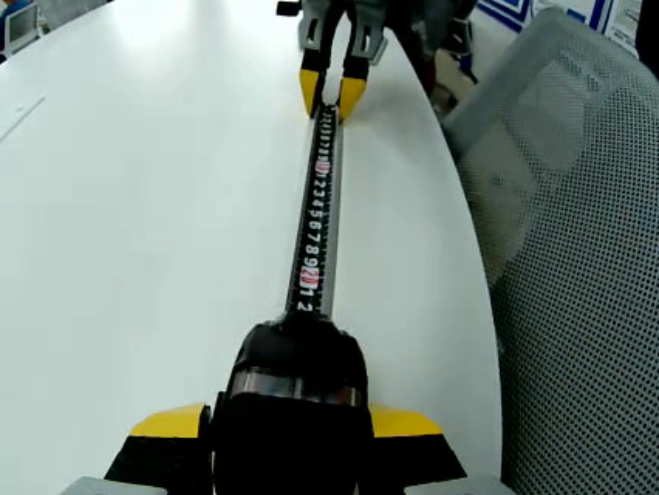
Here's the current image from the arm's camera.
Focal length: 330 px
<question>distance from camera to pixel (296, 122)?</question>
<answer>308 mm.</answer>
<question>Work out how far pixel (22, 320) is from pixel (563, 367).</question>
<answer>365 mm.</answer>
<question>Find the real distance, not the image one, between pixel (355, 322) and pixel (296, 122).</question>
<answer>209 mm.</answer>
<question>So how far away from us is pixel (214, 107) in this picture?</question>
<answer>315 mm.</answer>
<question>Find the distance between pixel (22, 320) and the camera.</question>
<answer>149 mm.</answer>
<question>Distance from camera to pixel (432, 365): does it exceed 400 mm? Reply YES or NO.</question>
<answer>NO.</answer>
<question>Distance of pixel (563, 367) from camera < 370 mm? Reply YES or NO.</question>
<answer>YES.</answer>
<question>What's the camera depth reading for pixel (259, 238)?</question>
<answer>218 mm.</answer>
